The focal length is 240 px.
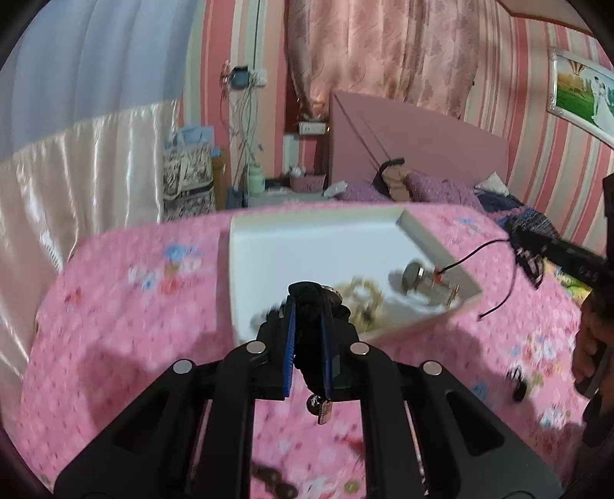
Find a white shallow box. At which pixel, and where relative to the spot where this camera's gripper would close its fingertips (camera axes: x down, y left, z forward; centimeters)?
(307,246), offset (-3.2, -0.1, 24.0)

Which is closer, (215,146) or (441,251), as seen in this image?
(441,251)

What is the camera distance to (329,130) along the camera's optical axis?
1.18m

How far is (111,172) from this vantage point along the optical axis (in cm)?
41.9

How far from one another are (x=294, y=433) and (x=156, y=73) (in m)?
0.81

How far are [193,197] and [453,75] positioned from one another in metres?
1.80

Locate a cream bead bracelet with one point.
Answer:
(365, 298)

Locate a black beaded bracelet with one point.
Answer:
[309, 334]

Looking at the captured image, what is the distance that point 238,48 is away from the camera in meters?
0.83

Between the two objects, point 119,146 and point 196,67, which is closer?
point 119,146

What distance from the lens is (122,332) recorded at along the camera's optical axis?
7.66 inches

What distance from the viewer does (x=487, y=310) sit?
27.3 cm

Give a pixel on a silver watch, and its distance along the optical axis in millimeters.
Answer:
(426,282), 273 millimeters

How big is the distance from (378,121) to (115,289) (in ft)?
4.48

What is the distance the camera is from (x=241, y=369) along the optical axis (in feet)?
0.21

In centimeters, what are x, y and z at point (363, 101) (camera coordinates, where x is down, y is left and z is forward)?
(-78.2, -30.8, 110.2)

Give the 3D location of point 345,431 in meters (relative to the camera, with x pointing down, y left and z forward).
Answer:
(0.164, -0.034, 0.158)

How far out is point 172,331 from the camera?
0.721 ft

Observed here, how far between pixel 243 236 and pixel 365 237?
20.5 centimetres

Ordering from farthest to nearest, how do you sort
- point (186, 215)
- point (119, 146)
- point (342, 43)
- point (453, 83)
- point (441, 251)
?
point (453, 83) → point (342, 43) → point (186, 215) → point (119, 146) → point (441, 251)

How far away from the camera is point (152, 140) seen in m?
0.52
